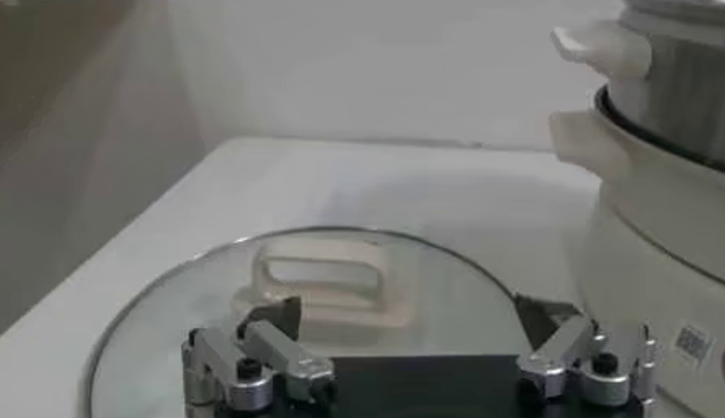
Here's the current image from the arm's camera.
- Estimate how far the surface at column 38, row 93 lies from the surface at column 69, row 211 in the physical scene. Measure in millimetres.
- 180 millimeters.
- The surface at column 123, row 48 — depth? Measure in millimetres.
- 693 millimeters.
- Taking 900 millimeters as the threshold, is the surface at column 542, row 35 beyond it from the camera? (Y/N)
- N.
